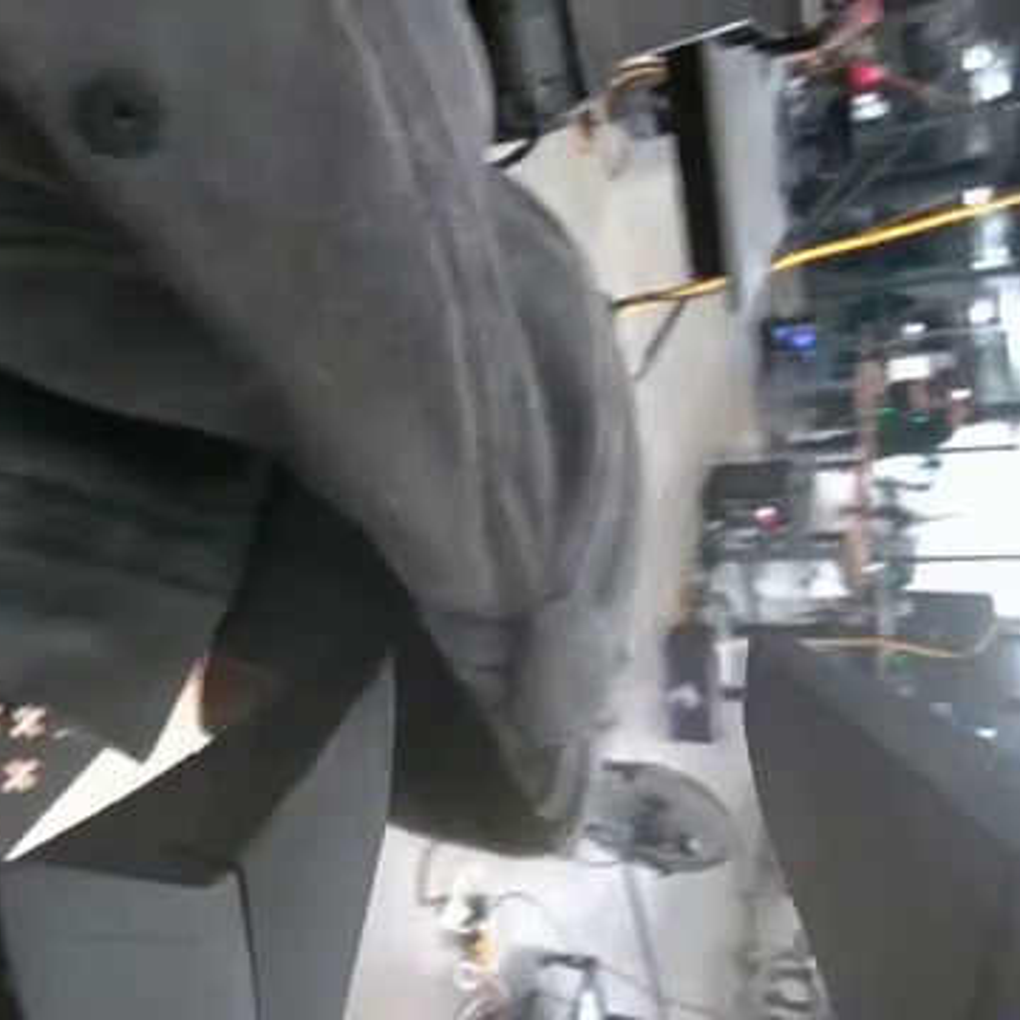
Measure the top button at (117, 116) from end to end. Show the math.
Real size ≈ 1.0 cm
Endpoints: (72, 116), (162, 116)
Size in pixels = 162 − 72 = 90 px
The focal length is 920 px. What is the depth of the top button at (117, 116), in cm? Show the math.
Distance = focal length × real size ÷ size in pixels = 920 × 1.0 ÷ 90 = 10.2 cm
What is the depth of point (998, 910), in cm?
6.2
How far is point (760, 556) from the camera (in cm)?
503.8
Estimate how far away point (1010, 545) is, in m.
4.766
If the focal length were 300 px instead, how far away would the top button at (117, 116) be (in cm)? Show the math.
Distance = focal length × real size ÷ size in pixels = 300 × 1.0 ÷ 90 = 3.3 cm
